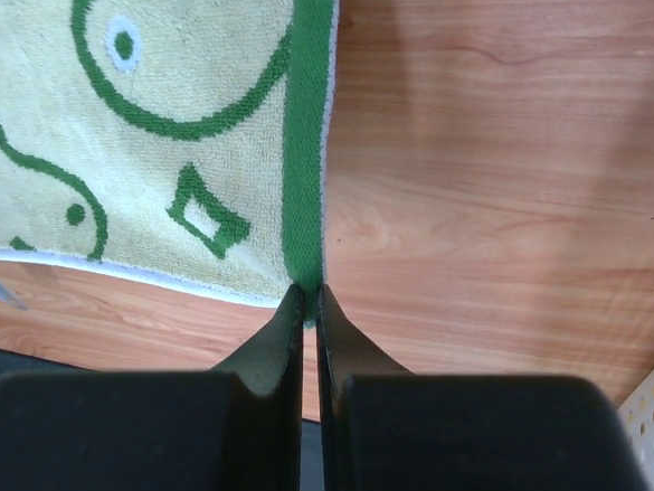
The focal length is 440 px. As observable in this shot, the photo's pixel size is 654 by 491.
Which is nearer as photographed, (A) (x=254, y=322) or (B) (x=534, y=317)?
(B) (x=534, y=317)

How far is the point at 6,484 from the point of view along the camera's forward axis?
2.9 cm

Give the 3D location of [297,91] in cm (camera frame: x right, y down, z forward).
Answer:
(-1.1, -5.6, 15.7)

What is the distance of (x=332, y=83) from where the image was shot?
6.04 inches

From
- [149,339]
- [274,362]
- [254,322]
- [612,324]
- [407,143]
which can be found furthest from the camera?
[149,339]

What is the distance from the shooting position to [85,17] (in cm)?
17.0

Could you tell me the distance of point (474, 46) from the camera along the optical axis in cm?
14.7

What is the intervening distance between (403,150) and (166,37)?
10.4 centimetres

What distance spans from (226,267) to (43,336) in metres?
0.23

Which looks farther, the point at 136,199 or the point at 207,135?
the point at 136,199

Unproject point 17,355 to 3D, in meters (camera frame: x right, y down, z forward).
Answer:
(-0.273, 0.097, 0.371)

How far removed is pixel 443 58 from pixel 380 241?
3.32 inches

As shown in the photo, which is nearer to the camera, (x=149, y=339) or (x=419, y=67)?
(x=419, y=67)

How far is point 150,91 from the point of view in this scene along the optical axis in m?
0.18

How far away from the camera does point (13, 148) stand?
8.68 inches

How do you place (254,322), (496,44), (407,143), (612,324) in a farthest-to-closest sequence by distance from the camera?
(254,322) → (612,324) → (407,143) → (496,44)

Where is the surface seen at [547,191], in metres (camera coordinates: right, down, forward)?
(0.087, -0.021, 0.171)

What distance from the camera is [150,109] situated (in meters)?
0.18

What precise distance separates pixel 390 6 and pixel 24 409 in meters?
0.15

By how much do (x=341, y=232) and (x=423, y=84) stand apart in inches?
3.04

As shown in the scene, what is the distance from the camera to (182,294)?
0.871 feet

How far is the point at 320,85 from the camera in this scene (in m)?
0.15

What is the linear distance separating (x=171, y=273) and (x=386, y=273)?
0.376ft
